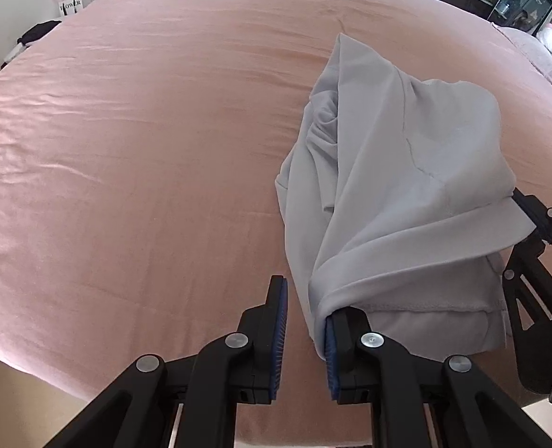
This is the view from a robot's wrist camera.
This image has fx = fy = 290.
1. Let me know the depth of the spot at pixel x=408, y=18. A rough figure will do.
Looks like 0.54 m.
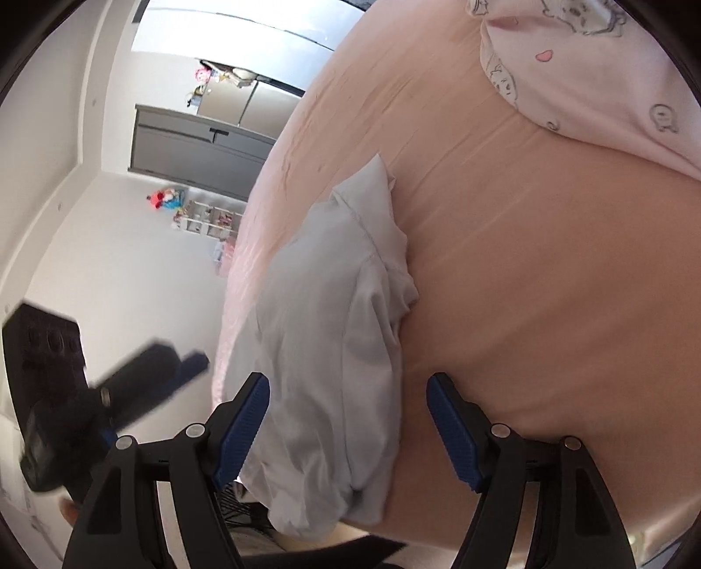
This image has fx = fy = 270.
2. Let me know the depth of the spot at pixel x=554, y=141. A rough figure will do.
Looks like 0.07 m.
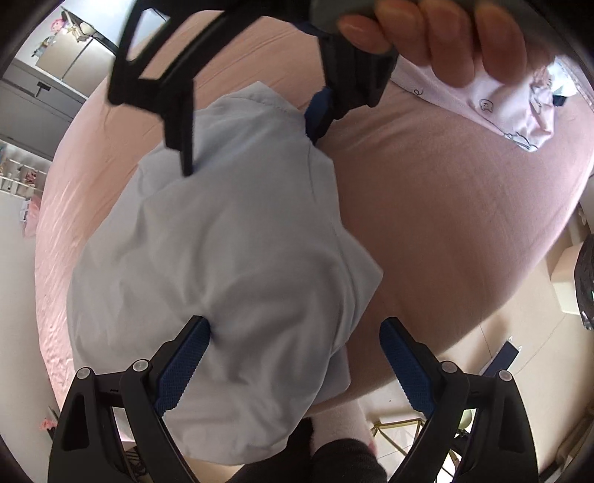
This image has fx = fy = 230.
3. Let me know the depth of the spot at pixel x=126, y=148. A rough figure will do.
Looks like 0.24 m.
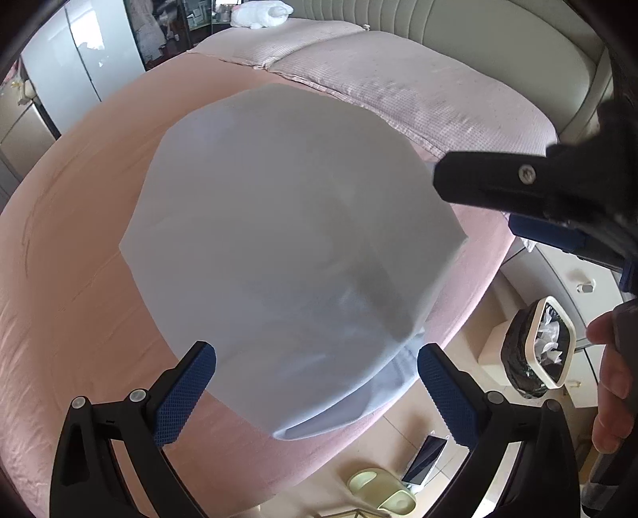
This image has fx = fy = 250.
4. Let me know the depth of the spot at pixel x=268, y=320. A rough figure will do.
Looks like 0.13 m.
